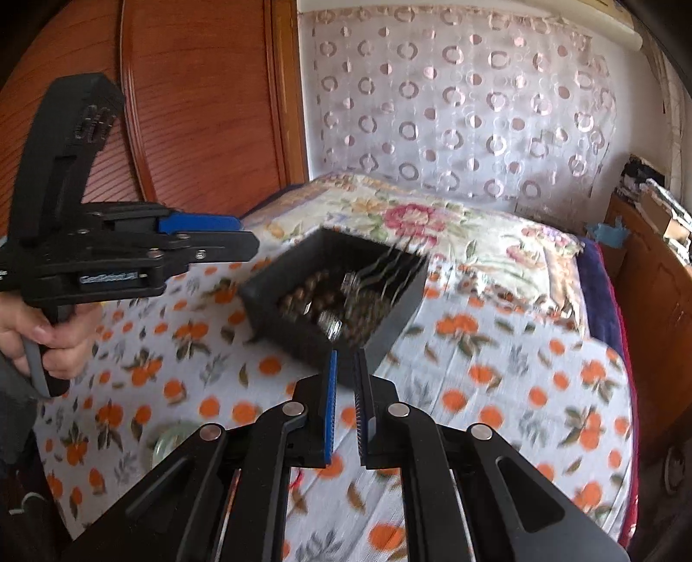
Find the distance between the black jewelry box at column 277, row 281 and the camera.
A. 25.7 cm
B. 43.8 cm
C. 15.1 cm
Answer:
A.
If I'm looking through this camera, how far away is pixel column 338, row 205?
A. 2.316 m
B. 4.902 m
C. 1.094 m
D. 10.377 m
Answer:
C.
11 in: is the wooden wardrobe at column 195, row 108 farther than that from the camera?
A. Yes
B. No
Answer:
A.
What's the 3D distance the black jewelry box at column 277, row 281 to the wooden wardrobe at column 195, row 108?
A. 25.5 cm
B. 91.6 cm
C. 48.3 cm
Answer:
B.
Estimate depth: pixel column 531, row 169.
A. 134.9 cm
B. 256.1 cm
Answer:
A.
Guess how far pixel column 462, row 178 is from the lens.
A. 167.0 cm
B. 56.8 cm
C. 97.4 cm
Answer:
A.
